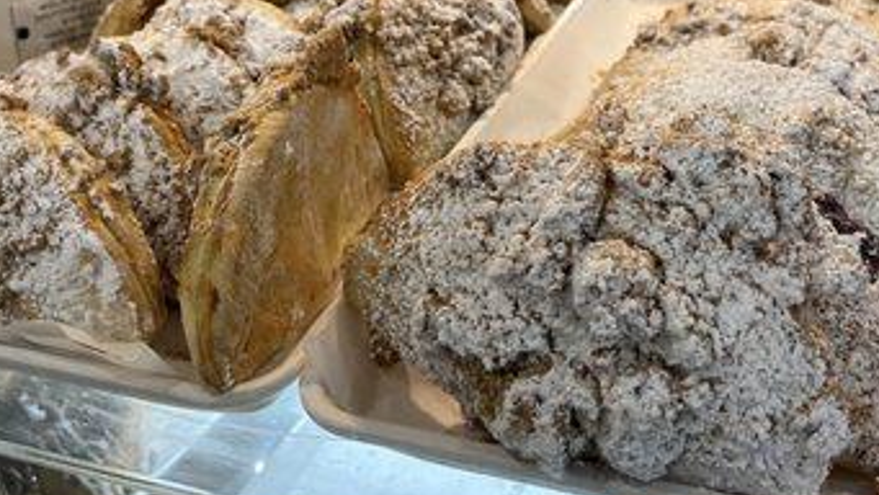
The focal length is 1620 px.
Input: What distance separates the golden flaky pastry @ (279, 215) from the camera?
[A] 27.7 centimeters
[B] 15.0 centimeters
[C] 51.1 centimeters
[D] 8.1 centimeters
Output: [C] 51.1 centimeters
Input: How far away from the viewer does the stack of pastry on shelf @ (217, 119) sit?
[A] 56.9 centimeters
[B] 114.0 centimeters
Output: [A] 56.9 centimeters
